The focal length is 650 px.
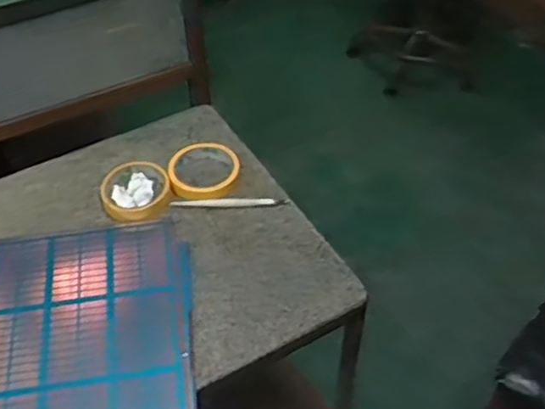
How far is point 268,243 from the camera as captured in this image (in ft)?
2.62

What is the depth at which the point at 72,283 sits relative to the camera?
0.75 metres

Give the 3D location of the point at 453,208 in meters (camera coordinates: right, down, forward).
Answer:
(0.474, 0.010, 1.726)

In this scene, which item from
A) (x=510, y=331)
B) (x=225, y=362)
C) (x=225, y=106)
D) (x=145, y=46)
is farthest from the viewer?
(x=225, y=106)

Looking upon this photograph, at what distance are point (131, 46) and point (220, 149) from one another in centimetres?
17.9

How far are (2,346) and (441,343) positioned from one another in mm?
950

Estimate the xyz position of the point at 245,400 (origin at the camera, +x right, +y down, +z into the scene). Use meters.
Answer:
(-0.042, 0.305, 1.012)

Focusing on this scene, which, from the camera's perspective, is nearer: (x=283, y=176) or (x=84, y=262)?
(x=84, y=262)

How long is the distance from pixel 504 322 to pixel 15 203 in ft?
3.10

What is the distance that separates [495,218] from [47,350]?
124.0 cm

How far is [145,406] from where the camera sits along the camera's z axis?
0.65m

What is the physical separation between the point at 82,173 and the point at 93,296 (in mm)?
189

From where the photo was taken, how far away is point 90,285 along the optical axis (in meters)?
0.75

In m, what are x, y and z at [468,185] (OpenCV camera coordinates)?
(0.483, -0.047, 1.623)

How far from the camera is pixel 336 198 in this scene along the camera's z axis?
1.60m

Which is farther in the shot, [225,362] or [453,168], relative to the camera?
[453,168]

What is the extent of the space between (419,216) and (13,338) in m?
1.00

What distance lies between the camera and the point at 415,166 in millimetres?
1688

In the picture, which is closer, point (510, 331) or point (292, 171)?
point (510, 331)

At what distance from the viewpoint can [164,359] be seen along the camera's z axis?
0.68 meters

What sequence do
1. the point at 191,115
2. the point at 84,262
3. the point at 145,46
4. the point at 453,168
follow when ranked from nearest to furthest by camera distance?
the point at 84,262, the point at 145,46, the point at 191,115, the point at 453,168

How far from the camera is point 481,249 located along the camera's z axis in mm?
1414

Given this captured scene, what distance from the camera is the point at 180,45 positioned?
88.9cm
